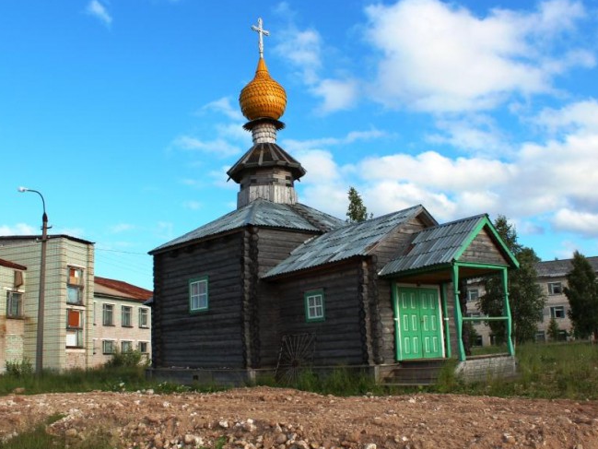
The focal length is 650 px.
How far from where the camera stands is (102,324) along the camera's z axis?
125 ft

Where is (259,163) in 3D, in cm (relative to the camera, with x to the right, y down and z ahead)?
(-149, -230, 2435)

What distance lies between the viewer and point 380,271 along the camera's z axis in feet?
53.9

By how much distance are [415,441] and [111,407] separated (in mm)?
6374

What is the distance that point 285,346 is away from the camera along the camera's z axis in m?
18.7

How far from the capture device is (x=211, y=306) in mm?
20238

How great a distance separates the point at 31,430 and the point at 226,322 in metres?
9.57

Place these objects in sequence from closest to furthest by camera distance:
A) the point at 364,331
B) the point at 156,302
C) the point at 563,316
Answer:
the point at 364,331 → the point at 156,302 → the point at 563,316

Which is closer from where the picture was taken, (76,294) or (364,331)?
(364,331)

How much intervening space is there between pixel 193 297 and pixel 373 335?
741cm

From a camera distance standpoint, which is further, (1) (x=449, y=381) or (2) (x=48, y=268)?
(2) (x=48, y=268)

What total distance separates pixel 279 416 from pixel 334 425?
4.40 ft

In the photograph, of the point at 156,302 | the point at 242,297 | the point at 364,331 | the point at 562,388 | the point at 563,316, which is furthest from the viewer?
the point at 563,316

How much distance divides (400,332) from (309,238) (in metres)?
5.48

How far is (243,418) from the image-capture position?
31.7 ft

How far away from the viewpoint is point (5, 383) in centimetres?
2018

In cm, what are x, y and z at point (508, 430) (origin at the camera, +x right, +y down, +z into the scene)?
(261, 256, 804)

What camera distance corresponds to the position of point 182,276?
21.7m

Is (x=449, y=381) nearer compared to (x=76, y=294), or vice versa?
(x=449, y=381)

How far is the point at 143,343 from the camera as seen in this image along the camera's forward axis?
41643 mm

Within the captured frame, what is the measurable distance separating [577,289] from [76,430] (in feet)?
137

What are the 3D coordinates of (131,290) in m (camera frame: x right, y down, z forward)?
(-11.41, 4.52, 44.18)

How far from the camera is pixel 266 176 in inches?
966
